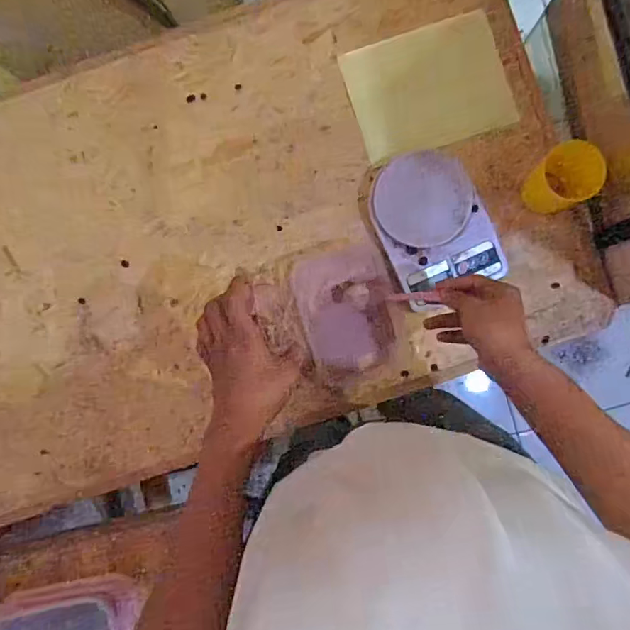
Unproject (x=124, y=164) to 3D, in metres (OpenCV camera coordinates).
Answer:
(-0.270, -0.213, 0.713)

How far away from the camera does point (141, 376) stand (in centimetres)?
70.4

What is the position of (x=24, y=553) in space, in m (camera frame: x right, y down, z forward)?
(-0.398, 0.327, 0.691)

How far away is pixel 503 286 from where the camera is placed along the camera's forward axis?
52.2cm

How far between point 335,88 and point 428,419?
0.476m

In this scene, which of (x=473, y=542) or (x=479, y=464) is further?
(x=479, y=464)

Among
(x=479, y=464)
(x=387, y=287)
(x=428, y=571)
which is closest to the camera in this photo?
(x=428, y=571)

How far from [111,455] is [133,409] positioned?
7.1 centimetres

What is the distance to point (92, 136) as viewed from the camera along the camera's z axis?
0.718 meters

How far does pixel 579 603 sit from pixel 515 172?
0.563m

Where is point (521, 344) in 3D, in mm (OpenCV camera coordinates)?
(197, 28, 480)

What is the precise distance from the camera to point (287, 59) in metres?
0.718

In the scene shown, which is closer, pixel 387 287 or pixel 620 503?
pixel 620 503

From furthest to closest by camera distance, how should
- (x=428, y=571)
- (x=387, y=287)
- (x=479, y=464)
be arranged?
(x=387, y=287)
(x=479, y=464)
(x=428, y=571)

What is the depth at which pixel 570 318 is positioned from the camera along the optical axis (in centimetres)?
67.8

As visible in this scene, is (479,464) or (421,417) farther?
(421,417)

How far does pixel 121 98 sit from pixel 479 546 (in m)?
0.721

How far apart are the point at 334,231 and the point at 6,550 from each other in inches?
24.75

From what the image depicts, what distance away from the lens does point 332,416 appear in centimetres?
67.5

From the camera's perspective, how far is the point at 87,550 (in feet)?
2.257

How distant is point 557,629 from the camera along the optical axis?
212 millimetres

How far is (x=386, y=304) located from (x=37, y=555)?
23.03 inches

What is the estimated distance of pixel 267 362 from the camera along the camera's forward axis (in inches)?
18.98
